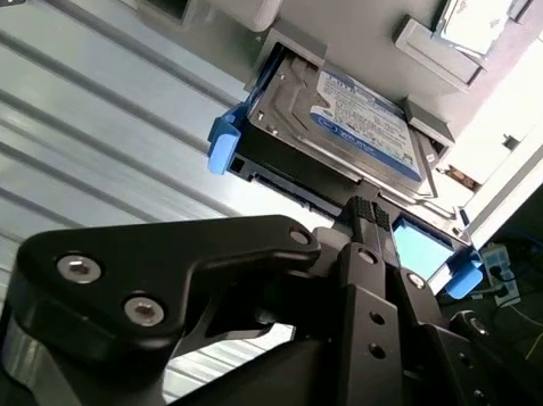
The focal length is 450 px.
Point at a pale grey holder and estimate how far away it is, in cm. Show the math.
Pixel: (428, 48)
Endpoints: (398, 29), (472, 79)
Span in pixels = √((472 - 398)² + (79 - 29)²) = 89 px
Real span ≈ 5.6 cm
Distance from the camera = focal length · real span / span in pixels = 450 · 5.6 / 89 = 28.3 cm
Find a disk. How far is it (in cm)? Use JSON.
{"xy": [355, 118], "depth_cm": 22.2}
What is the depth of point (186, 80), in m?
0.300
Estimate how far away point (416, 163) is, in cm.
22.2
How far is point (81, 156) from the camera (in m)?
0.332
